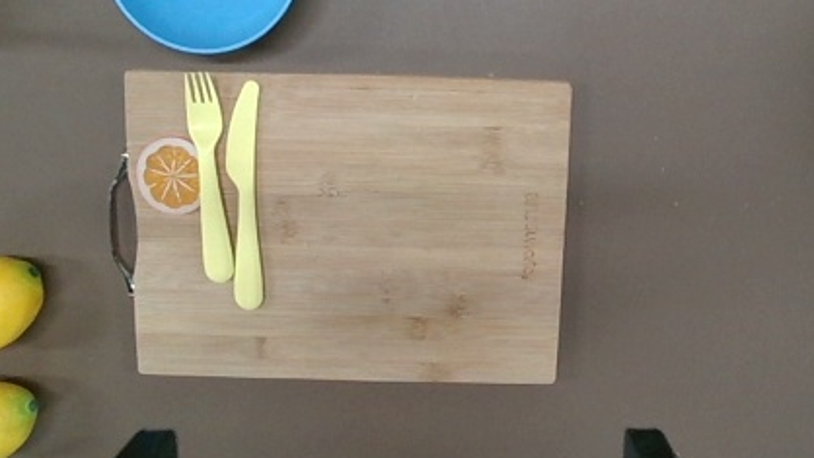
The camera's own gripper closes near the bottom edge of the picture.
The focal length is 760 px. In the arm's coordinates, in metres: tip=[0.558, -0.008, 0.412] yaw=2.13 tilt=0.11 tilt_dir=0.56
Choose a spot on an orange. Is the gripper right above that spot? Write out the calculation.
Orange: at (168, 186)
Going straight down, the gripper lands at: (436, 137)
Error right in the picture ≈ -0.199 m
Error up in the picture ≈ -0.032 m
Picture right, in the arm's axes = (cos(yaw), sin(yaw)) = (cos(2.13), sin(2.13)) = (-0.531, 0.848)
Picture up, in the arm's axes = (-sin(yaw), cos(yaw)) = (-0.848, -0.531)
Move = error right × picture right + error up × picture up = -0.199 × (-0.531, 0.848) + (-0.032) × (-0.848, -0.531) = (0.133, -0.152) m
Target = tip + move = (0.558, -0.008) + (0.133, -0.152) = (0.691, -0.160) m
Length of the move = √(0.133² + (-0.152)²) = 0.202 m
Lined up (within 0.02 m)? 0.202 ≥ 0.02, so no
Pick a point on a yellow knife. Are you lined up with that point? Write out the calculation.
Yellow knife: at (242, 131)
Going straight down, the gripper lands at: (436, 137)
Error right in the picture ≈ -0.143 m
Error up in the picture ≈ 0.008 m
Picture right, in the arm's axes = (cos(yaw), sin(yaw)) = (cos(2.13), sin(2.13)) = (-0.531, 0.848)
Picture up, in the arm's axes = (-sin(yaw), cos(yaw)) = (-0.848, -0.531)
Move = error right × picture right + error up × picture up = -0.143 × (-0.531, 0.848) + 0.008 × (-0.848, -0.531) = (0.069, -0.126) m
Target = tip + move = (0.558, -0.008) + (0.069, -0.126) = (0.627, -0.134) m
Length of the move = √(0.069² + (-0.126)²) = 0.144 m
Lined up (within 0.02 m)? 0.144 ≥ 0.02, so no
